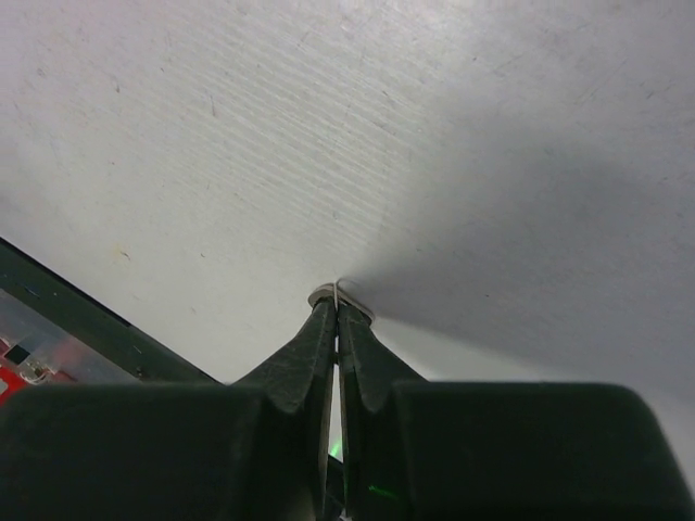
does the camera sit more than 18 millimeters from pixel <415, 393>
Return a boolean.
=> true
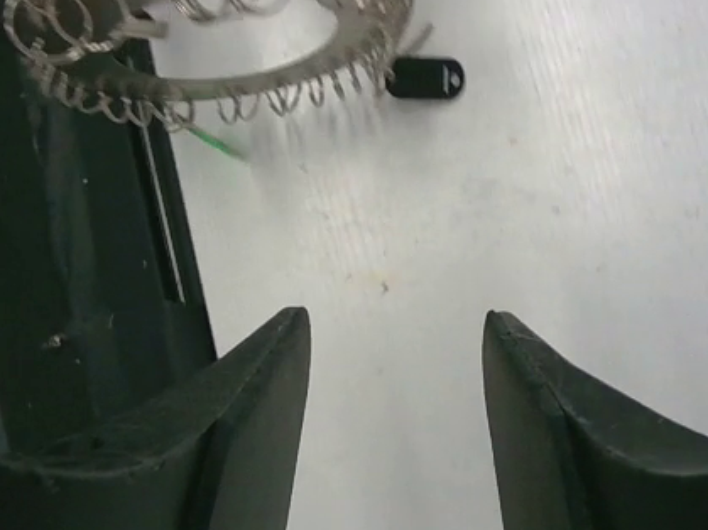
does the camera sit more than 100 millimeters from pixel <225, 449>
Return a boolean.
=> false
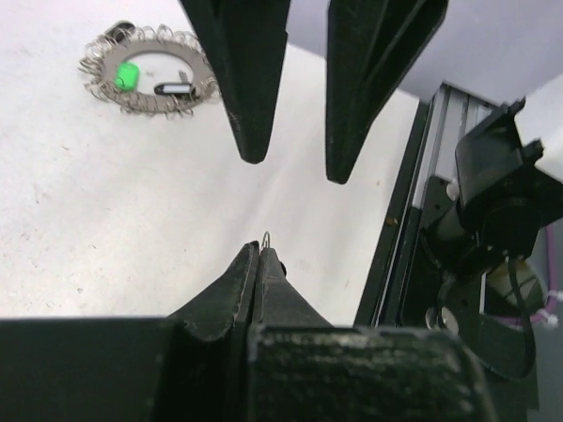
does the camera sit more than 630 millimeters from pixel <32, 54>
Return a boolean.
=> false
